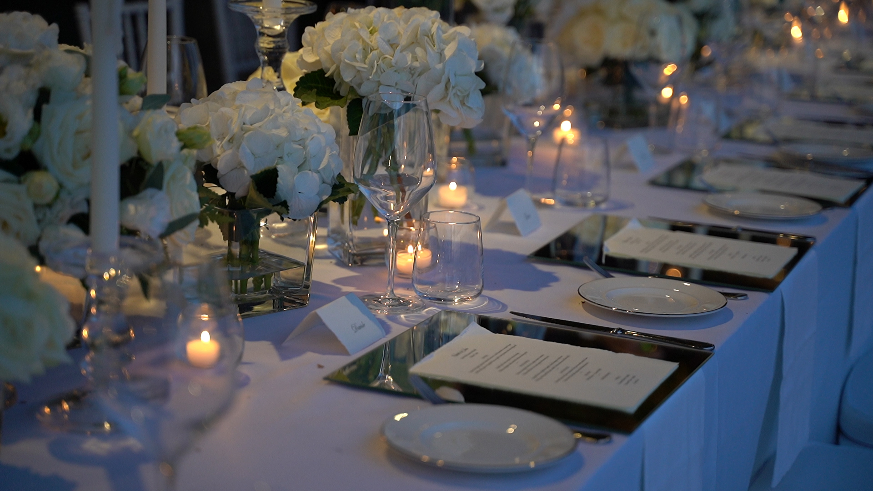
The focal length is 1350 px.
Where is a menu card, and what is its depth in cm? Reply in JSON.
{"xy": [545, 369], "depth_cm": 116.3}
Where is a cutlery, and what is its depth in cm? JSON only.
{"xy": [620, 332], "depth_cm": 128.3}
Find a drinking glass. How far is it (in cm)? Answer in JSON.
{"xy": [176, 366], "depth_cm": 89.3}
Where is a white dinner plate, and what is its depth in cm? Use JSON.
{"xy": [479, 437], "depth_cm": 103.8}
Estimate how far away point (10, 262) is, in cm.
95.7
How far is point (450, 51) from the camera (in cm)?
142.7
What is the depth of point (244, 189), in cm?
125.2
